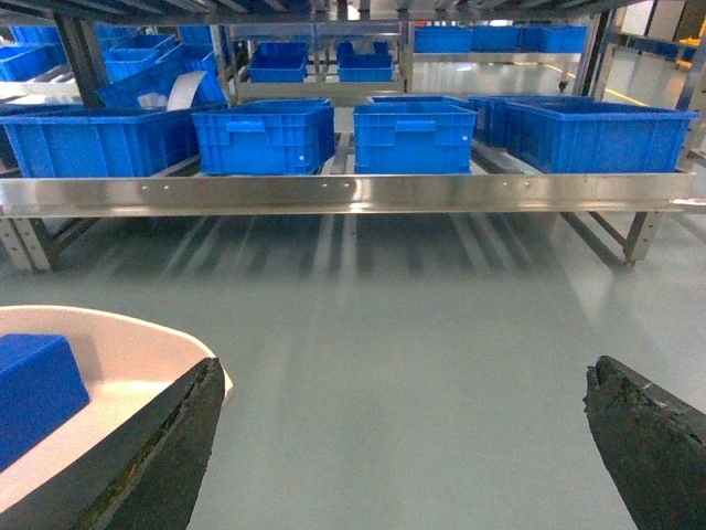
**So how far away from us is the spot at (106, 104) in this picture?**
Somewhere near 1.550 m.

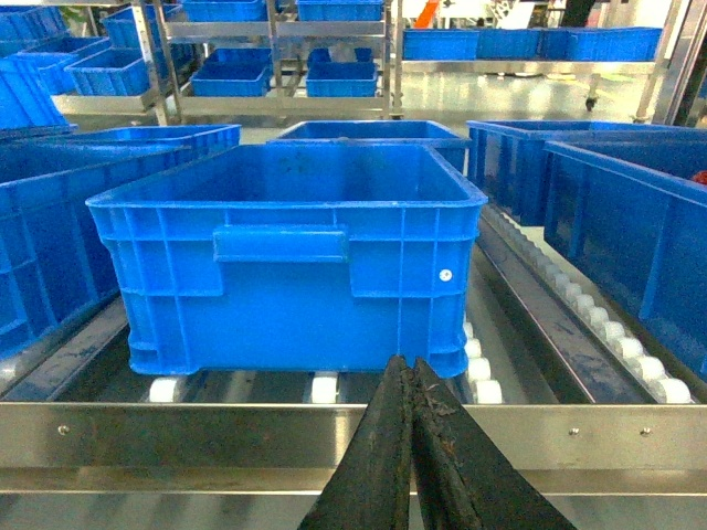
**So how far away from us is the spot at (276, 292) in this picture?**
Somewhere near 0.371 m.

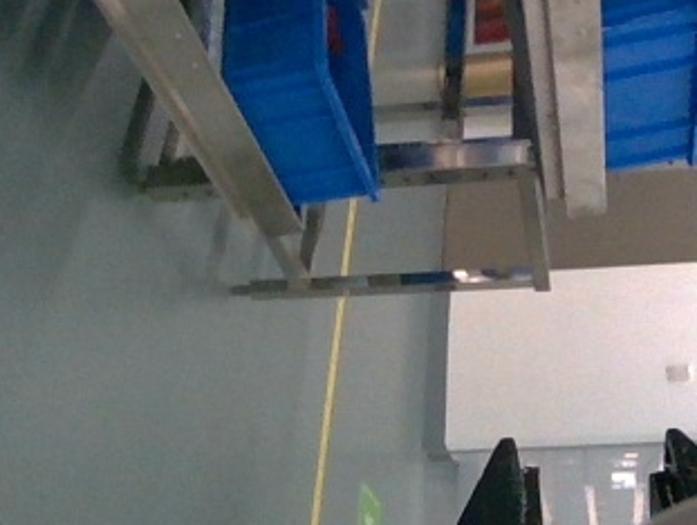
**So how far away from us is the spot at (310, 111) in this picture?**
Somewhere near 1.439 m.

